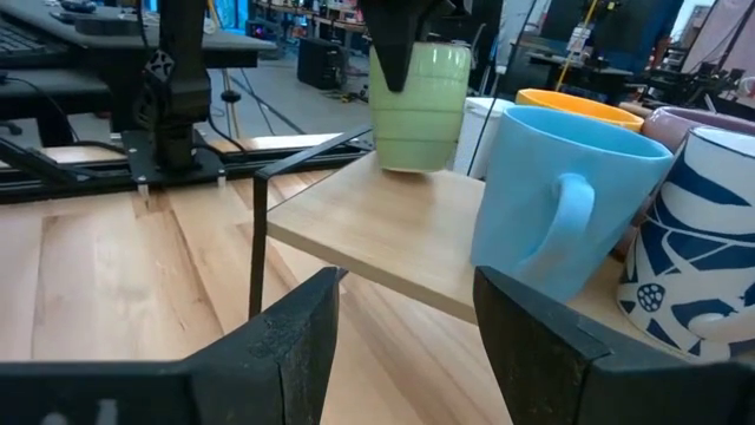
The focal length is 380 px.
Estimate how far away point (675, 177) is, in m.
0.194
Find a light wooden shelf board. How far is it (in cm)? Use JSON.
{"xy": [389, 230], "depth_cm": 27.5}
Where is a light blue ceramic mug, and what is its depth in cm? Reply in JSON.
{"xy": [566, 201], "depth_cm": 16.4}
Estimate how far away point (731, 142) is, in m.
0.184
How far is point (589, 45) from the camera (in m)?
2.550
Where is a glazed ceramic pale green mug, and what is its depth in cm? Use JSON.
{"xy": [419, 100], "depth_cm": 30.1}
